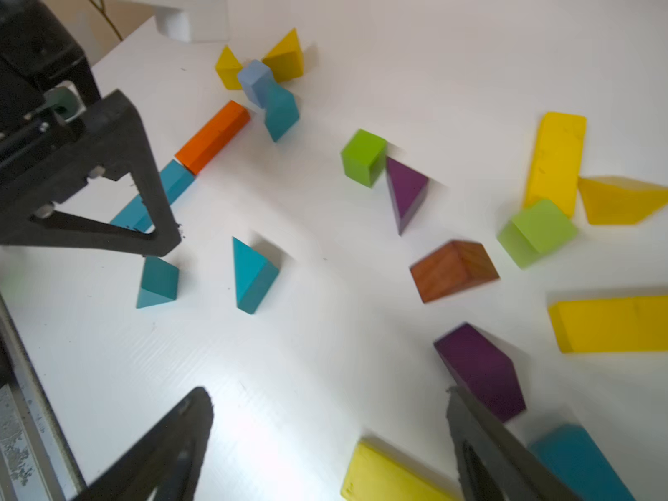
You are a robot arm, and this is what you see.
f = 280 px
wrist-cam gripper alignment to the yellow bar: 3.6 cm to the right; 10.1 cm down
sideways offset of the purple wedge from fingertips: 9.3 cm to the right
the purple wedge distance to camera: 16.9 cm
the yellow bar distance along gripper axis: 3.1 cm
